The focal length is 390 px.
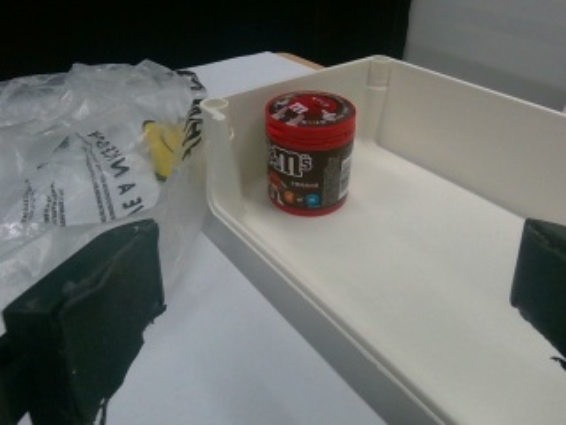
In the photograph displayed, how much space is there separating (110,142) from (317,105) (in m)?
0.212

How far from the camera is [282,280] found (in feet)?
0.716

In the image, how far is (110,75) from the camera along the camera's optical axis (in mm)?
387

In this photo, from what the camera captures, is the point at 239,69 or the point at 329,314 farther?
the point at 239,69

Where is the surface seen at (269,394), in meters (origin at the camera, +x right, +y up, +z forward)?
(-0.006, -0.090, 0.190)

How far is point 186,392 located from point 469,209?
0.804ft

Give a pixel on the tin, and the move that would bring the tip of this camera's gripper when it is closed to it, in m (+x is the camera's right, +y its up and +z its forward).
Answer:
(310, 153), offset (0.004, 0.046, 0.145)

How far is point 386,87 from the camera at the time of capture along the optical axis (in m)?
0.355

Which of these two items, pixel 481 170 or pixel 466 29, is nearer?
pixel 481 170

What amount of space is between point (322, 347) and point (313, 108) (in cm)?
15.5

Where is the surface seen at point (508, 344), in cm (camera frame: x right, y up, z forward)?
(12.6, -7.4, 20.8)

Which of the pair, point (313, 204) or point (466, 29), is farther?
point (466, 29)

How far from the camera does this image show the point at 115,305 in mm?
66

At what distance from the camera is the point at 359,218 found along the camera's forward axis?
292 millimetres

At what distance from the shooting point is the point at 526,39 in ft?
4.277

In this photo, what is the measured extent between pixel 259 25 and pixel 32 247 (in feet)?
3.852

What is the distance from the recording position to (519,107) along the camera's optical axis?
0.899 ft

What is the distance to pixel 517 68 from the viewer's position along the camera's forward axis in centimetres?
135.4
